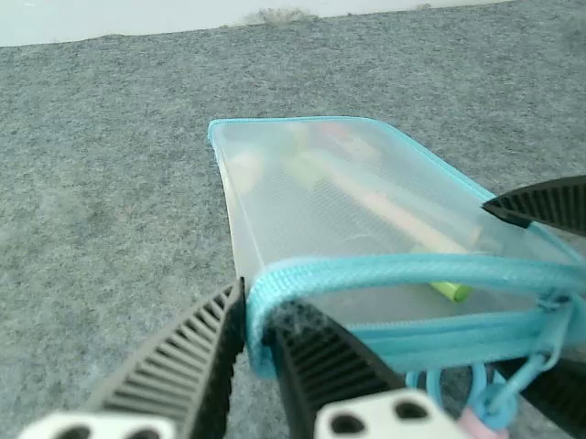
which one closer to camera, the spot at pixel (35, 237) or the spot at pixel (454, 380)? the spot at pixel (454, 380)
Please report the distance between the lens and the spot at pixel (411, 112). Answer in inches. 13.9 inches
Which is the far one, the spot at pixel (357, 413) or the spot at pixel (544, 122)? the spot at pixel (544, 122)
Of the two, the spot at pixel (363, 32) and the spot at pixel (147, 147), which one is farther back? the spot at pixel (363, 32)
Can you estimate how far the spot at pixel (357, 413) is from the spot at pixel (411, 112) in inches? 12.7 inches
If you measured straight from the spot at pixel (544, 122) to the spot at pixel (147, 147) with a ruler, what would you get in inches? 12.6 inches
